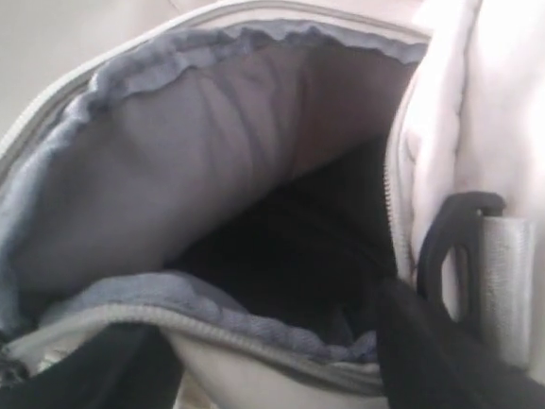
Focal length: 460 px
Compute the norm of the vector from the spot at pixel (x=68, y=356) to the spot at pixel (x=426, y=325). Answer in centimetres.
6.5

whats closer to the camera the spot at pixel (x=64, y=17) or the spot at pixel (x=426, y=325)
spot at pixel (x=426, y=325)

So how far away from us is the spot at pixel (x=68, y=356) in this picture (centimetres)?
8.1

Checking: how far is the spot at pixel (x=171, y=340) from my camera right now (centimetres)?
10.0

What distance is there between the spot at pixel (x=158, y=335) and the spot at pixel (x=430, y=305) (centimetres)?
5.8

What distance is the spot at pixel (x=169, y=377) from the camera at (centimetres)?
10.4

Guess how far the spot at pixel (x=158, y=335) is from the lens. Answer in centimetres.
9.5

